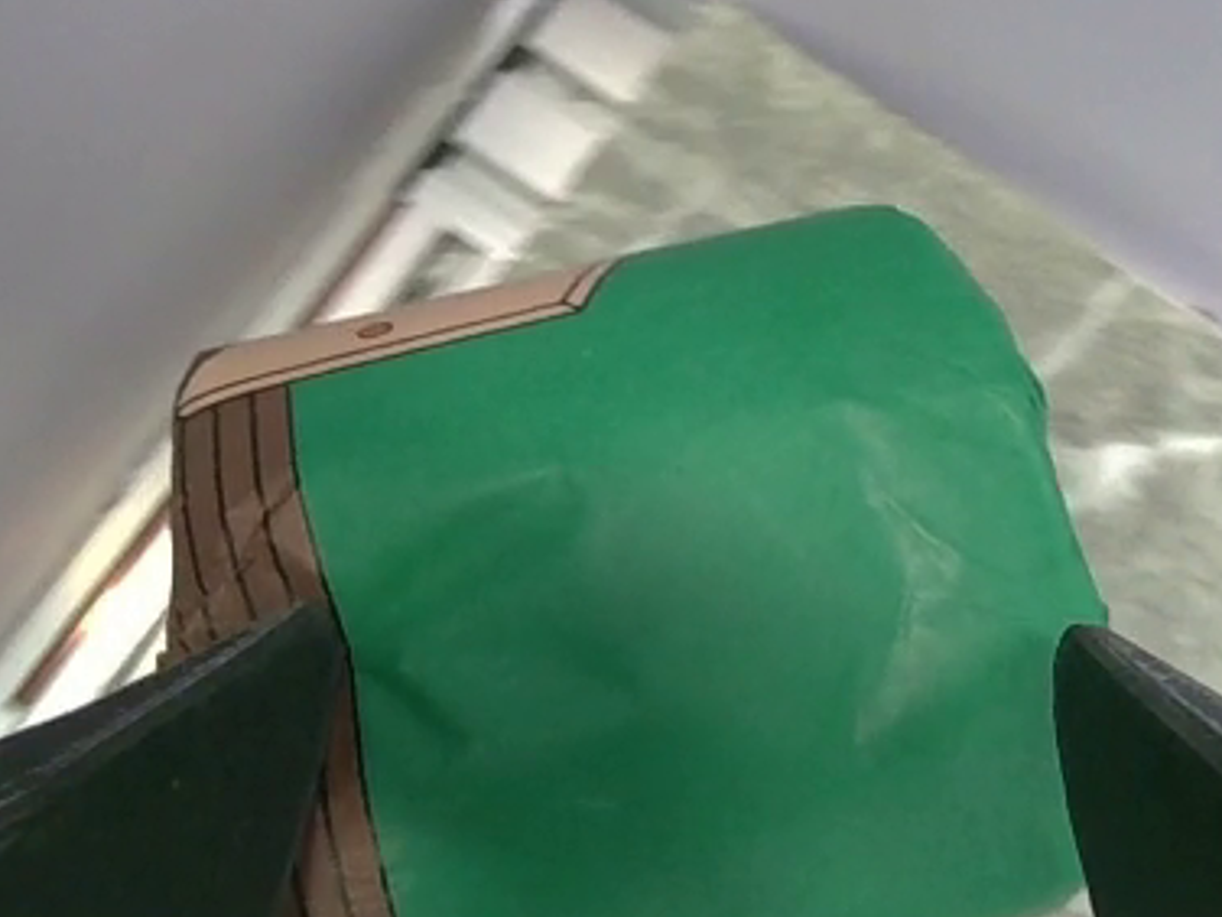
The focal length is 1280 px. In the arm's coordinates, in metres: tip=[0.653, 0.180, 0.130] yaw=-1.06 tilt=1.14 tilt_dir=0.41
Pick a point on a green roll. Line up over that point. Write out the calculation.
Green roll: at (680, 749)
Where the gripper would land: (689, 650)
Gap right in the picture ≈ -0.002 m
Gap up in the picture ≈ -0.012 m
Picture right, in the arm's axes = (cos(yaw), sin(yaw)) = (cos(-1.06), sin(-1.06)) = (0.489, -0.872)
Picture up, in the arm's axes = (-sin(yaw), cos(yaw)) = (0.872, 0.489)
Move = gap right * picture right + gap up * picture up = -0.002 * (0.489, -0.872) + (-0.012) * (0.872, 0.489) = (-0.011, -0.004) m
Goal = tip + move = (0.653, 0.180) + (-0.011, -0.004) = (0.642, 0.176) m
Length of the move = sqrt((-0.011)^2 + (-0.004)^2) = 0.012 m
Already lined up (within 0.02 m)? 0.012 < 0.02, so yes
